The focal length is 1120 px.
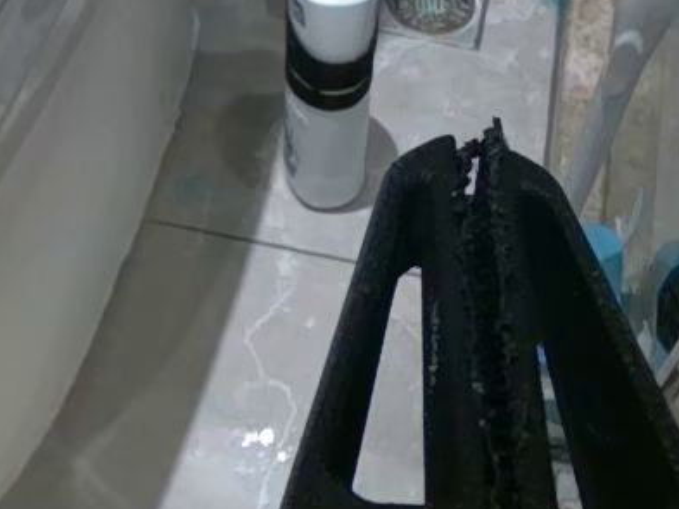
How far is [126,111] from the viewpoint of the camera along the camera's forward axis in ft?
2.583

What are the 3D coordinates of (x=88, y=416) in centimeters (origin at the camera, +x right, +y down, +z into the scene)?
(-17.0, 10.9, 75.4)

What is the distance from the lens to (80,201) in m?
0.756

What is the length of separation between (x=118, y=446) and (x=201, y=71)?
0.316 m

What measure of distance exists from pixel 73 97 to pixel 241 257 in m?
0.186

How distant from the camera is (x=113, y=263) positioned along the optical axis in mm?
812

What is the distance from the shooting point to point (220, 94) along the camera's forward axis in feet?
2.923

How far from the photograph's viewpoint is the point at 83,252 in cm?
78.5

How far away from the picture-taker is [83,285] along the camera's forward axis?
2.583 feet

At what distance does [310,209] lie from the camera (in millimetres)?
846

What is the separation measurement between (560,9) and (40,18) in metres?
0.581

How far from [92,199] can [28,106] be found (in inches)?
11.10

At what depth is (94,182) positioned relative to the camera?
0.766 meters

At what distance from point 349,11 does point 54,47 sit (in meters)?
0.233

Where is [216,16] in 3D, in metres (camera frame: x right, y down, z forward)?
(-0.104, -0.200, 0.930)

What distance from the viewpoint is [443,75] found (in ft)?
3.032

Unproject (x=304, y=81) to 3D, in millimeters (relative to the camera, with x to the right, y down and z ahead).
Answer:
(-24, -114, 728)
